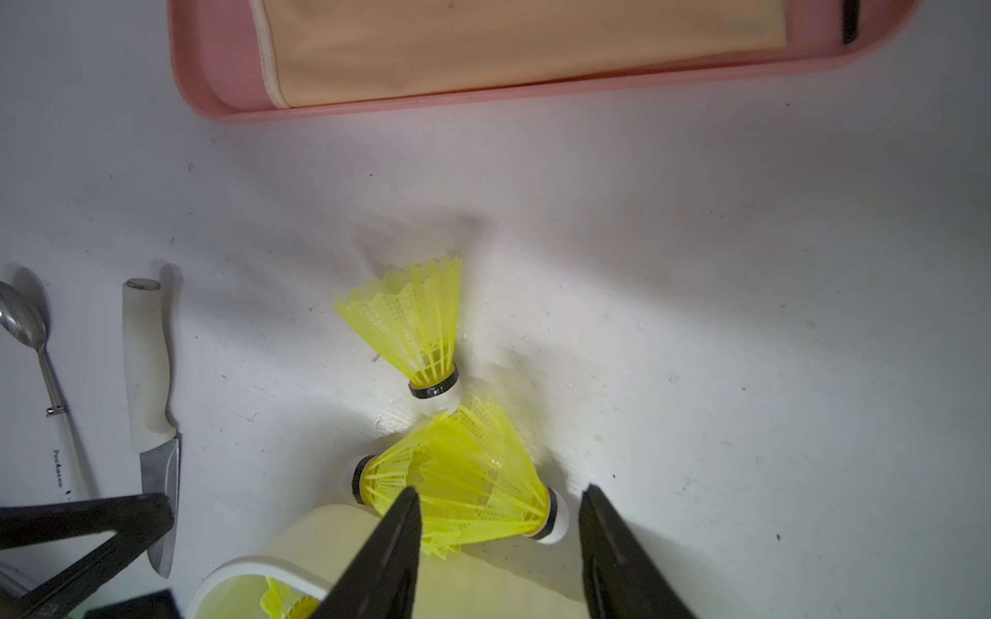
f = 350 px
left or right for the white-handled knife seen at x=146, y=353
left
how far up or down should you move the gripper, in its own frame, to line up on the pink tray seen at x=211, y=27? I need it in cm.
13.6 cm up
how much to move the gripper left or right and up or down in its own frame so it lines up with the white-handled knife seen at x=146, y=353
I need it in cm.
22.6 cm left; 3.7 cm down
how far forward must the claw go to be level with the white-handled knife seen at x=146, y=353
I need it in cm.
12.4 cm
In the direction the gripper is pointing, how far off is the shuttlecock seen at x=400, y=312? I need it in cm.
7.8 cm
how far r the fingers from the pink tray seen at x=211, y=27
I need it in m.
0.290 m
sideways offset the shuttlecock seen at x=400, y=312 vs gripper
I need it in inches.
1.7 in left
